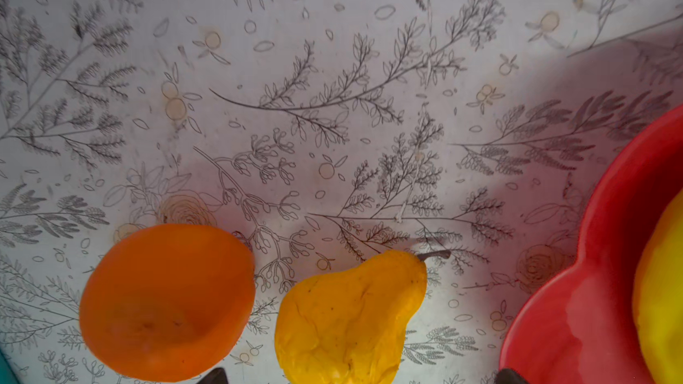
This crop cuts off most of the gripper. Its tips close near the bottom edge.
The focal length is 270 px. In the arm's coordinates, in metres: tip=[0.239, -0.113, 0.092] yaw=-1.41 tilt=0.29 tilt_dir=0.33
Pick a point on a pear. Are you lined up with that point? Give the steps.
Pear: at (348, 331)
Spot straight below the gripper: (372, 324)
Error right in the picture: about -0.011 m
Error up in the picture: about -0.002 m
Picture right, in the arm's axes = (cos(yaw), sin(yaw)) = (cos(-1.41), sin(-1.41)) = (0.160, -0.987)
Picture up, in the arm's axes = (-sin(yaw), cos(yaw)) = (0.987, 0.160)
Move = error right * picture right + error up * picture up = -0.011 * (0.160, -0.987) + (-0.002) * (0.987, 0.160) = (-0.004, 0.011) m
Target = tip + move = (0.239, -0.113) + (-0.004, 0.011) = (0.235, -0.102) m
Length of the move = sqrt((-0.004)^2 + 0.011^2) = 0.012 m
Lined up (within 0.02 m)? 0.012 < 0.02, so yes
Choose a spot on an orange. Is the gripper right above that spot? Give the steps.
Orange: at (166, 301)
Spot straight below the gripper: (372, 324)
Error right in the picture: about -0.090 m
Error up in the picture: about 0.013 m
Picture right, in the arm's axes = (cos(yaw), sin(yaw)) = (cos(-1.41), sin(-1.41)) = (0.160, -0.987)
Picture up, in the arm's axes = (-sin(yaw), cos(yaw)) = (0.987, 0.160)
Move = error right * picture right + error up * picture up = -0.090 * (0.160, -0.987) + 0.013 * (0.987, 0.160) = (-0.002, 0.091) m
Target = tip + move = (0.239, -0.113) + (-0.002, 0.091) = (0.237, -0.022) m
Length of the move = sqrt((-0.002)^2 + 0.091^2) = 0.091 m
Lined up (within 0.02 m)? 0.091 >= 0.02, so no
